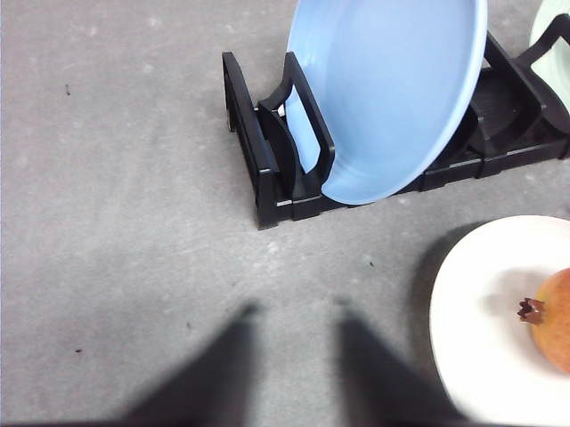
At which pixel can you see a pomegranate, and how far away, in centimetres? <554, 321>, 27.4 cm
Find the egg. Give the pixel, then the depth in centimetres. This image doesn't seem to have an egg in it.
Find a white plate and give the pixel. <481, 330>
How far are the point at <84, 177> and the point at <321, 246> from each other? Straight line: 21.1 cm.
